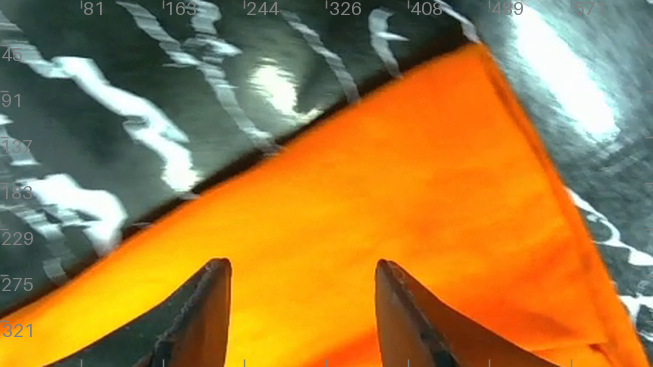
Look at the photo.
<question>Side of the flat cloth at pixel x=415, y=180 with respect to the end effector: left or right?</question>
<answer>Right</answer>
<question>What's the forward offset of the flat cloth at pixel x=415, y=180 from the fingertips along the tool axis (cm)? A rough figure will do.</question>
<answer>4 centimeters</answer>
